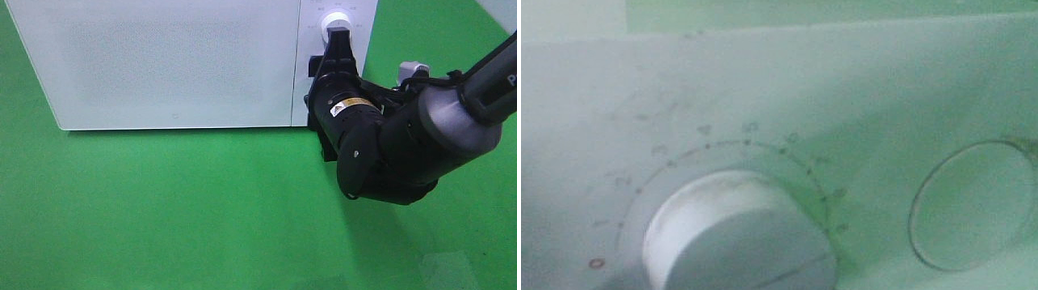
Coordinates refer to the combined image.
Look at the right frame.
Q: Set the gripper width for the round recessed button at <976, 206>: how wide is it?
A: 3.3 centimeters
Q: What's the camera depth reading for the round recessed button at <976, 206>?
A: 13.6 centimeters
